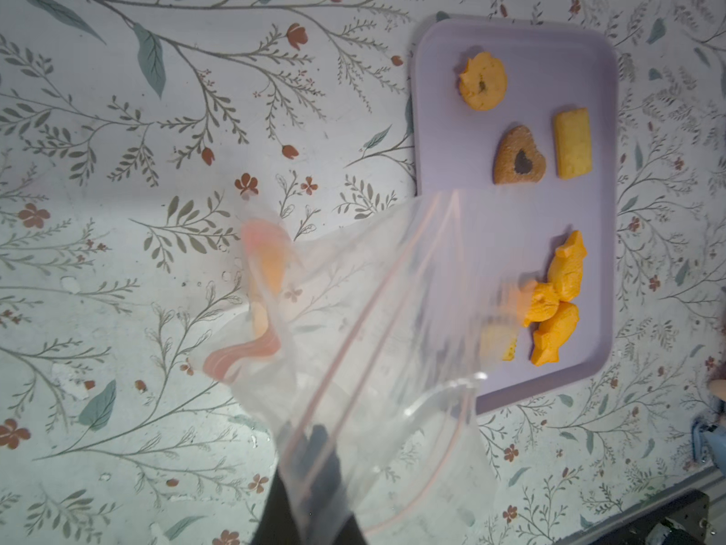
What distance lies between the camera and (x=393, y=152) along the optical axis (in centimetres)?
24.3

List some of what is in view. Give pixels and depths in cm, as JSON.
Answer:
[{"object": "brown heart", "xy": [518, 155], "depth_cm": 28.4}, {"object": "round orange biscuit", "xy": [482, 80], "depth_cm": 25.7}, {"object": "yellow rectangular biscuit", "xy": [572, 145], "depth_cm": 30.6}]

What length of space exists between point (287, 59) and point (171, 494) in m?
0.298

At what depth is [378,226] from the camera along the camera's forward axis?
241mm

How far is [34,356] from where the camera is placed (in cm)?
15.6

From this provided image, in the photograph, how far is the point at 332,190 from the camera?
0.741 ft

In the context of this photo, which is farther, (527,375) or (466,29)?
(527,375)

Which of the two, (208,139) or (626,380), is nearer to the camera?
(208,139)

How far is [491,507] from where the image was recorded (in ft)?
1.100

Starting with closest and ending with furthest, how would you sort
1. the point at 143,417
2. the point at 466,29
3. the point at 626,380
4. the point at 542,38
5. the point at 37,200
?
the point at 37,200, the point at 143,417, the point at 466,29, the point at 542,38, the point at 626,380

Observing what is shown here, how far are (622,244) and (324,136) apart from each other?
13.28 inches

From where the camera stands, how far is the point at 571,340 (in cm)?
34.8

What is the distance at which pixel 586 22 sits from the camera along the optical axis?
31.4 centimetres

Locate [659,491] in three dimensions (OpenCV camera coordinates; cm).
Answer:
(36.3, 25.5, 44.8)

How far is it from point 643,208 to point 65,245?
52.0 centimetres

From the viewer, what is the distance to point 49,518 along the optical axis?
0.168 m

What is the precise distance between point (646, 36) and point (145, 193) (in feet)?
1.570

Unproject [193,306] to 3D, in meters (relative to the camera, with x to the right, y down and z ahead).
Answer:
(-0.117, 0.022, 0.193)
